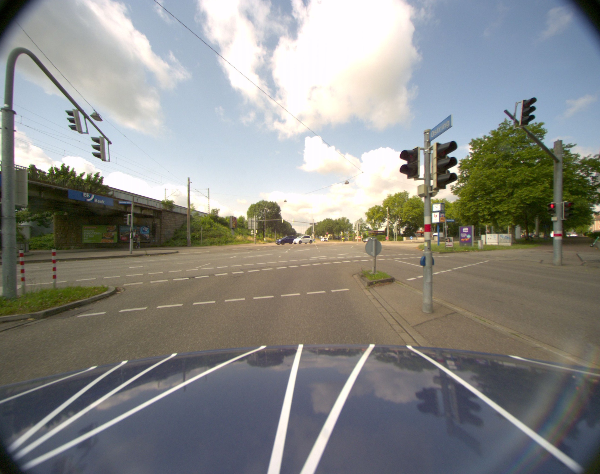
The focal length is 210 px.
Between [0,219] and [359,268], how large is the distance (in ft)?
172

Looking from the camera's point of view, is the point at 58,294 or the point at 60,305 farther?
the point at 58,294

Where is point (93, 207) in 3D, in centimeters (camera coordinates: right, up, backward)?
(-2656, 402, -2694)

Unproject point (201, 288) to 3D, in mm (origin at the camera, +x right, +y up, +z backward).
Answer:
(-3276, -1620, -6925)

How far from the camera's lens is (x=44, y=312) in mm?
4599

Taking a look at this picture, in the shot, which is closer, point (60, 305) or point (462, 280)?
point (60, 305)

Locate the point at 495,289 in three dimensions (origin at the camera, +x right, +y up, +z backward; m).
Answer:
(6.40, -1.64, -6.94)

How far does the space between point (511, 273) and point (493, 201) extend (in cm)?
2422

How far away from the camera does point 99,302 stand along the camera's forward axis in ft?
18.1

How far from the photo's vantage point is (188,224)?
116ft

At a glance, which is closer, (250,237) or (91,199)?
(91,199)

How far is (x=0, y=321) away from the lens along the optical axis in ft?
13.2

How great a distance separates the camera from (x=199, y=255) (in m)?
18.3

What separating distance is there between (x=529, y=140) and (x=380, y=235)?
7354 cm

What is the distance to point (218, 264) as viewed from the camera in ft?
41.6

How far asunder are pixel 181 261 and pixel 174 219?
29204 millimetres

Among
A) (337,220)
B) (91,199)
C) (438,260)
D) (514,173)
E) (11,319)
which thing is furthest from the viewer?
(337,220)

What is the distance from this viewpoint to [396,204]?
71.2m

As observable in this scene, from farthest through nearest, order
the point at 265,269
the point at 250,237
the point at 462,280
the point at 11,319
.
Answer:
the point at 250,237
the point at 265,269
the point at 462,280
the point at 11,319

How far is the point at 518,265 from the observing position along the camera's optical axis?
12.2 meters

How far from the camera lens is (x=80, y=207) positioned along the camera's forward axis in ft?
86.2

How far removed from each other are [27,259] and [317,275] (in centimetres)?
2019

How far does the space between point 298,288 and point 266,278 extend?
188cm
